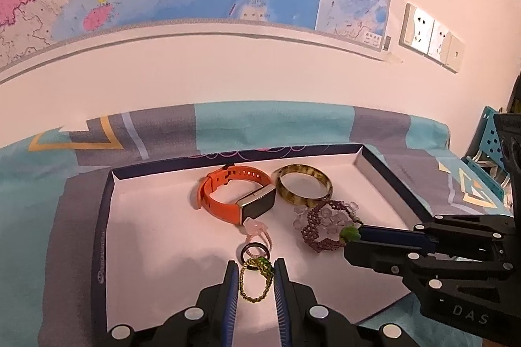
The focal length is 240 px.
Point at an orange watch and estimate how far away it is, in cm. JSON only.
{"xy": [257, 202], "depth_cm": 20.2}
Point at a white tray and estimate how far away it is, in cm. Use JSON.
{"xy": [168, 249], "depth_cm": 18.1}
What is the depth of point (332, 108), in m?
0.345
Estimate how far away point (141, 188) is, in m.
0.220
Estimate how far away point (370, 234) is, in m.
0.153
